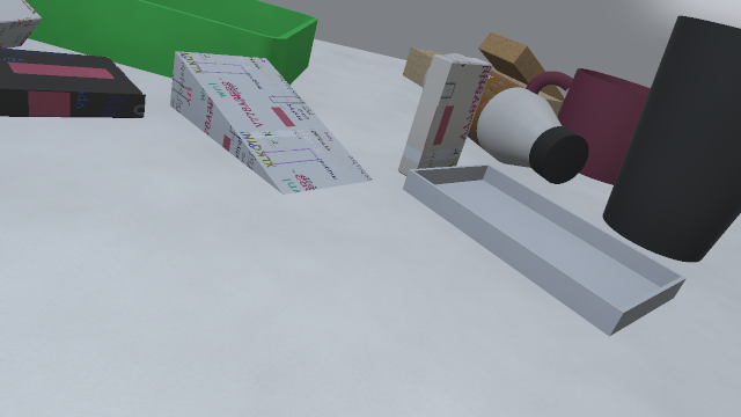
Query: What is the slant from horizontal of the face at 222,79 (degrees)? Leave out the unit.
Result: 16
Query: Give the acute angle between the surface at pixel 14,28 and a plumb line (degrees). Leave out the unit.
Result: 35
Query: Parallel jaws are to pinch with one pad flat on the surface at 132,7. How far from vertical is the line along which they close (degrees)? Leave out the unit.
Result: 90
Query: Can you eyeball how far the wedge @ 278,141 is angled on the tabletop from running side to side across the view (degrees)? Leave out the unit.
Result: 45
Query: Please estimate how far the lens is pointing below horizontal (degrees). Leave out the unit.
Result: 25
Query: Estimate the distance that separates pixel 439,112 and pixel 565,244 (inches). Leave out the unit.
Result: 3.4
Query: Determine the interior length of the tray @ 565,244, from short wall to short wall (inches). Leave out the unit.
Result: 4.2
